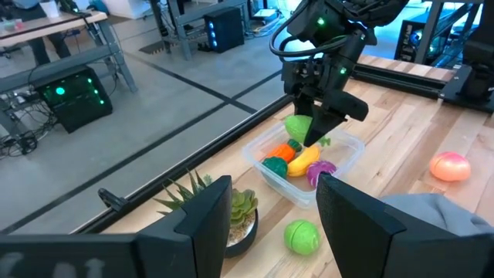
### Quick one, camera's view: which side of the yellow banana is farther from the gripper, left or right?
right

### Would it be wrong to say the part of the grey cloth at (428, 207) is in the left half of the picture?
yes

